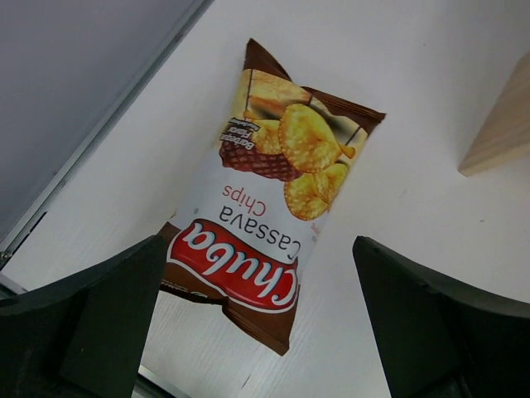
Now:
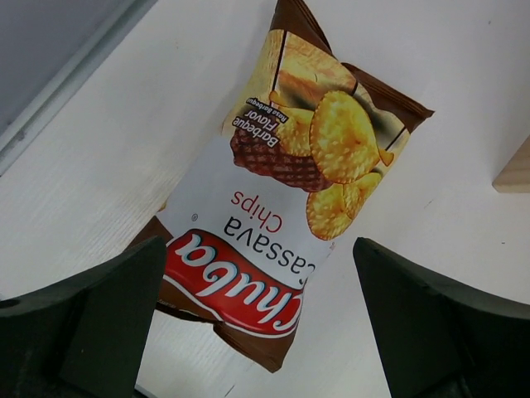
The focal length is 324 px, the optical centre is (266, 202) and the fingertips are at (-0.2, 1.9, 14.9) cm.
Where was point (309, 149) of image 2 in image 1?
[280, 148]
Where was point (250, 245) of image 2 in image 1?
[242, 227]
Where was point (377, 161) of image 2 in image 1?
[339, 154]
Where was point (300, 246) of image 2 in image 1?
[283, 226]
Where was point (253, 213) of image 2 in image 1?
[241, 201]
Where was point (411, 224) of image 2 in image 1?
[390, 211]
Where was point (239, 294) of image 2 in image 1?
[238, 270]
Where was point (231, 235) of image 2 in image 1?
[225, 221]
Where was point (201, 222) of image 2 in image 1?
[201, 213]
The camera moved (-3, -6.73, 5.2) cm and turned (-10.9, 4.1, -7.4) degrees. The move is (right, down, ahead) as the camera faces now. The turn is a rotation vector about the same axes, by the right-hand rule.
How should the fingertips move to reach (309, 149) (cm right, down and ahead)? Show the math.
Same point in image 1: (280, 148)
Lens distortion: small
Without the rotation = (280, 148) rotated by (10.9, -4.1, 7.4) degrees = (268, 83)
Parallax in y = 83 - 149 = -66 px
Pixels from centre = 83 - 202 = -119 px
Depth = (focal length · move down - pixels from centre · move ahead) / parallax = (324 · (-6.73) - (-119) · 5.2) / (-66) = (-2180.52 - (-618.8)) / (-66) = -1561.72 / (-66) = 23.7 cm
Right of the camera = (x - centre x) · depth / focal length = (309 - 266) · 23.7 / 324 = 3.1 cm
Down from the camera = (y - centre y) · depth / focal length = (149 - 202) · 23.7 / 324 = -3.9 cm
Offset = (right, down, depth) - fingertips = (3.1, -3.9, 23.7) - (-0.2, 1.9, 14.9) = (3.3, -5.8, 8.8) cm
Is that point where the fingertips would close? no
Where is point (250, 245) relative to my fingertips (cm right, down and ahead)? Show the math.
Same point in image 1: (242, 227)
Lens distortion: small
Without the rotation = (242, 227) rotated by (10.9, -4.1, 7.4) degrees = (219, 160)
Parallax in y = 160 - 245 = -85 px
Pixels from centre = 160 - 202 = -42 px
Depth = (focal length · move down - pixels from centre · move ahead) / parallax = (324 · (-6.73) - (-42) · 5.2) / (-85) = (-2180.52 - (-218.4)) / (-85) = -1962.12 / (-85) = 23.1 cm
Right of the camera = (x - centre x) · depth / focal length = (250 - 266) · 23.1 / 324 = -1.1 cm
Down from the camera = (y - centre y) · depth / focal length = (245 - 202) · 23.1 / 324 = 3.1 cm
Offset = (right, down, depth) - fingertips = (-1.1, 3.1, 23.1) - (-0.2, 1.9, 14.9) = (-0.9, 1.2, 8.2) cm
Is that point where the fingertips would close? no
